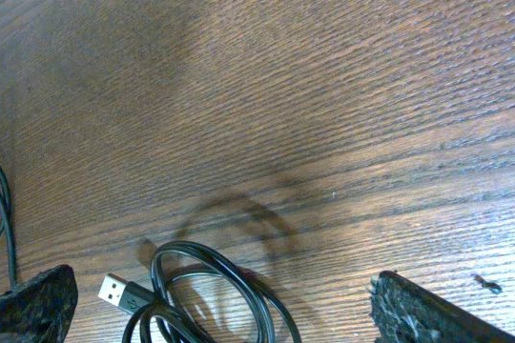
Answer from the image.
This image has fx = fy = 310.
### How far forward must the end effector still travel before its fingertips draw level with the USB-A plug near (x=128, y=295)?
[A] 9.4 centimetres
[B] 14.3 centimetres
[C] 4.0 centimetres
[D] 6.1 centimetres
C

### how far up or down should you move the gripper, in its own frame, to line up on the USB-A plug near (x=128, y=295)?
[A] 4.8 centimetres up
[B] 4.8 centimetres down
B

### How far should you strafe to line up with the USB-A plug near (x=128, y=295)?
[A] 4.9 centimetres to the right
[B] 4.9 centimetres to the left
B

